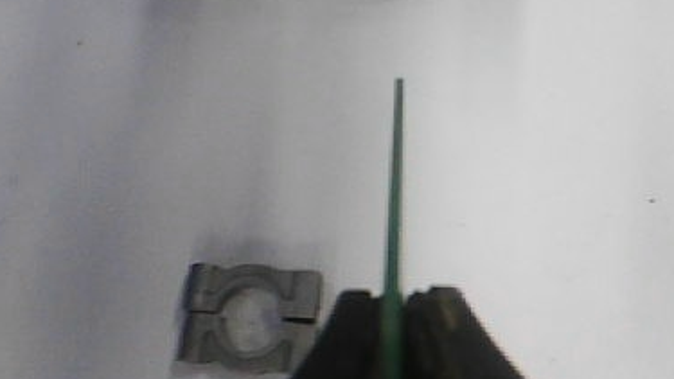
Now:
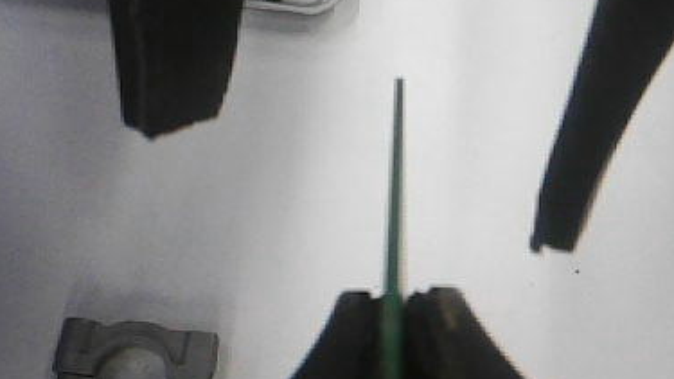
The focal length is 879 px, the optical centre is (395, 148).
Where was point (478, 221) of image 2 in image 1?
[557, 163]
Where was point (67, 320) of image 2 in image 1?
[193, 266]
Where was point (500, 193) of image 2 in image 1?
[577, 136]
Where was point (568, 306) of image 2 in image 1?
[647, 238]
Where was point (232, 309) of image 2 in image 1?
[334, 252]
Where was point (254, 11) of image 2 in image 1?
out of view
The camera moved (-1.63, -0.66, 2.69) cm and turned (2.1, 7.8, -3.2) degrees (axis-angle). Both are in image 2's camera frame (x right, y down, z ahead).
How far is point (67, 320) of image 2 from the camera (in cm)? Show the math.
Same point in image 1: (193, 266)
Lens distortion: small
With the camera's turn undone = (193, 266) rotated by (-2.1, -7.8, 3.2) degrees = (53, 289)
Parallax in y = 289 − 320 = -31 px
Pixels from centre = 289 − 148 = 141 px
Depth = (focal length × move down − pixels from centre × move ahead) / parallax = (879 × (-0.66) − 141 × 2.69) / (-31) = (-580.14 − 379.29) / (-31) = -959.43 / (-31) = 30.9 cm
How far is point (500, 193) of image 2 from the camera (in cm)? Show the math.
Same point in image 1: (577, 136)
Lens distortion: small
With the camera's turn undone = (577, 136) rotated by (-2.1, -7.8, 3.2) degrees = (454, 175)
Parallax in x = 454 − 500 = -46 px
Pixels from centre = 454 − 395 = 59 px
Depth = (focal length × move right − pixels from centre × move ahead) / parallax = (879 × (-1.63) − 59 × 2.69) / (-46) = (-1432.77 − 158.71) / (-46) = -1591.48 / (-46) = 34.6 cm
